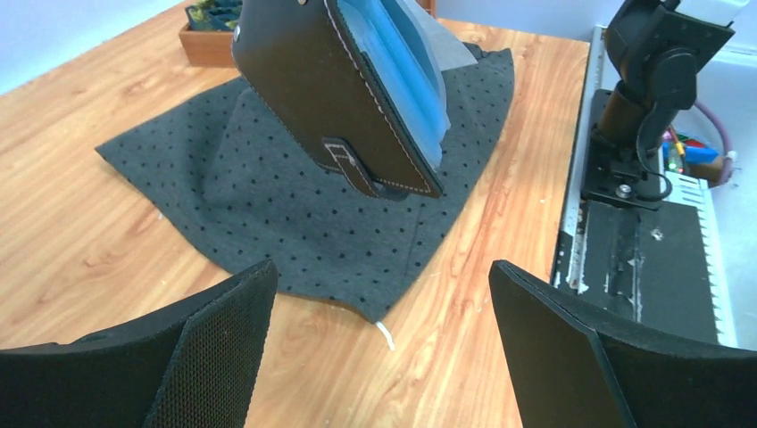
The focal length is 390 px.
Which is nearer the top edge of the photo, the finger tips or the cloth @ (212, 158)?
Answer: the cloth @ (212, 158)
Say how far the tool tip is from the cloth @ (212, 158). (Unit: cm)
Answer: 32.2
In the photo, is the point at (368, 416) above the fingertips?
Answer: no
